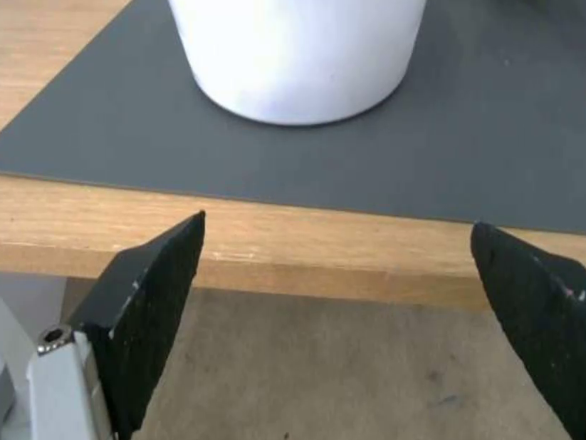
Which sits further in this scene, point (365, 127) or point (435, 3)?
point (435, 3)

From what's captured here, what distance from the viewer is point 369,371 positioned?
94.7cm

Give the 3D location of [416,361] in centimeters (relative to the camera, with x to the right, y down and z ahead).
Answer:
(34.9, 30.2, 95.2)

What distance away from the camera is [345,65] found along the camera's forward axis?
0.731 ft

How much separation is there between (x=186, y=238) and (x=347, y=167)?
0.14m

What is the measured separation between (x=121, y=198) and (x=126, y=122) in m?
0.07

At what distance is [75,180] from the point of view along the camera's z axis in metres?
0.23

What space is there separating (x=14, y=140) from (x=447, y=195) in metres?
0.31

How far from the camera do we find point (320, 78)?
225 millimetres

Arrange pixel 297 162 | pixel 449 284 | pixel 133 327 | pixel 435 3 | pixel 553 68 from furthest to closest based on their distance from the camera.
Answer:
pixel 435 3, pixel 553 68, pixel 297 162, pixel 449 284, pixel 133 327

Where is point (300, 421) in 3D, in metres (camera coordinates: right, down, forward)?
(0.018, 0.393, 0.881)

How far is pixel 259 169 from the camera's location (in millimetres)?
235

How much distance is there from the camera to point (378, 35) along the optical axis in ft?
0.72

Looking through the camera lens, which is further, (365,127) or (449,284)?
(365,127)

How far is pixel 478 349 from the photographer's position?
957 millimetres

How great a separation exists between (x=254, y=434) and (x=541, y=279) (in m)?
0.89

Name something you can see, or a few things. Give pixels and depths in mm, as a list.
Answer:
- bowl (296, 44): 209 mm

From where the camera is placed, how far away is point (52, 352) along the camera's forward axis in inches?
2.87
